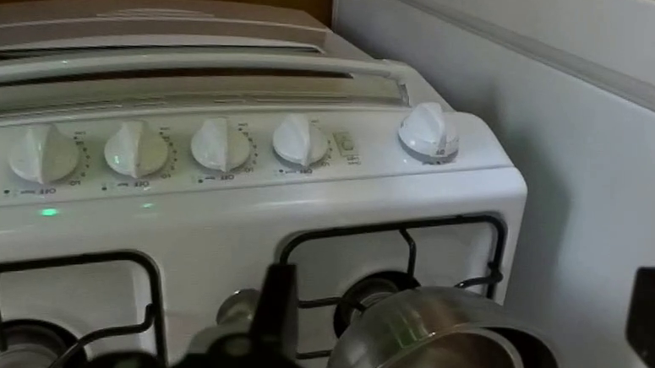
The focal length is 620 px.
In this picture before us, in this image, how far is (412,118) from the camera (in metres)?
0.604

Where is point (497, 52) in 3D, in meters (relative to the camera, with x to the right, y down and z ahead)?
(0.215, -0.166, 0.790)

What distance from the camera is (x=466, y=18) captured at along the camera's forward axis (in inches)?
33.73

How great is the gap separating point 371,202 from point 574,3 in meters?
0.311

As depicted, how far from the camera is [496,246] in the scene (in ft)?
2.035

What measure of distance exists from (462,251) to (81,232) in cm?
35.1

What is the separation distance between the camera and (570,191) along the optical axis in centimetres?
67.5

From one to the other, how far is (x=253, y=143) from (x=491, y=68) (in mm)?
385

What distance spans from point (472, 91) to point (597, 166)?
10.13 inches

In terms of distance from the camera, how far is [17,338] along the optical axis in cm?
50.6

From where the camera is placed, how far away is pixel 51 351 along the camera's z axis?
1.697 feet

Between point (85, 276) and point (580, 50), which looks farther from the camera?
point (580, 50)

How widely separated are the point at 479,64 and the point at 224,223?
469mm

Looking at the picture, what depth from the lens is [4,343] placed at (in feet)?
1.639

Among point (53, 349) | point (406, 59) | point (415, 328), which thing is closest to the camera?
point (415, 328)

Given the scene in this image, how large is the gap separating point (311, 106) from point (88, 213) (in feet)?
0.775

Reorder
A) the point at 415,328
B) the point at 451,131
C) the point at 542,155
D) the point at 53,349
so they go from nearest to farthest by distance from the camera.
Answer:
the point at 415,328 → the point at 53,349 → the point at 451,131 → the point at 542,155

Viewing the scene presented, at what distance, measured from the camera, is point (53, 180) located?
50.3 cm

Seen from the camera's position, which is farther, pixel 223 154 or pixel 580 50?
pixel 580 50

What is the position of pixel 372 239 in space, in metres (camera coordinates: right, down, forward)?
(0.042, 0.051, 0.569)

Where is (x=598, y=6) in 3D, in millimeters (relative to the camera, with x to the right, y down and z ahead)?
(266, -174, 612)

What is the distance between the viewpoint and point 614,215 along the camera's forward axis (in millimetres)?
619

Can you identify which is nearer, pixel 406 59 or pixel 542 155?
pixel 542 155
